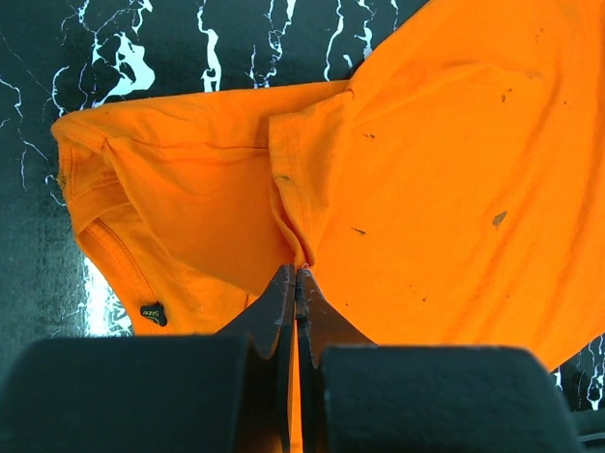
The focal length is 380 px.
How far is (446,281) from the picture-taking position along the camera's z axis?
355 mm

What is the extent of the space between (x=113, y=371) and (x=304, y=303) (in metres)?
0.07

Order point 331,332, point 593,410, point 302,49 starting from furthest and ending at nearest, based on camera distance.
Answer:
point 593,410, point 302,49, point 331,332

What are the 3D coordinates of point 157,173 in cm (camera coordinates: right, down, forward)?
(-10.0, -3.6, 25.8)

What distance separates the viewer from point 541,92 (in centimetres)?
38.2

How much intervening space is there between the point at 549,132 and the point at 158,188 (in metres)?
0.39

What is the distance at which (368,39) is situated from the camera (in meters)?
0.31

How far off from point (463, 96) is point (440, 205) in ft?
0.34

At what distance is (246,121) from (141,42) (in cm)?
8.9

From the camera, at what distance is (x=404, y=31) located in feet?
1.02

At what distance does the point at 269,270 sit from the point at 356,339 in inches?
8.17

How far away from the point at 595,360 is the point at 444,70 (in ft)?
1.18

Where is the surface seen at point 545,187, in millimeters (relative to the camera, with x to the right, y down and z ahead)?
(255, -40, 392)

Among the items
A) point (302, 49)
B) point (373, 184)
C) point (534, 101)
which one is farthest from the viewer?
point (534, 101)

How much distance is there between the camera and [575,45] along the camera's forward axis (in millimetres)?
389

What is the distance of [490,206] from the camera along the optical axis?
0.37 meters

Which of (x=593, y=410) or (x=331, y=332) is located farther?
(x=593, y=410)

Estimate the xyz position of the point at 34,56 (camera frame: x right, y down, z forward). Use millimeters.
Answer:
(-173, -110, 241)

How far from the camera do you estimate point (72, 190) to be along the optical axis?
0.788ft

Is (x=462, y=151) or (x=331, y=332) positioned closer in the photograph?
(x=331, y=332)

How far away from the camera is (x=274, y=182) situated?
0.28 m

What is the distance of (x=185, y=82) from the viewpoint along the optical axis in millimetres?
270

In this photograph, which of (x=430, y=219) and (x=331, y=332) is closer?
(x=331, y=332)
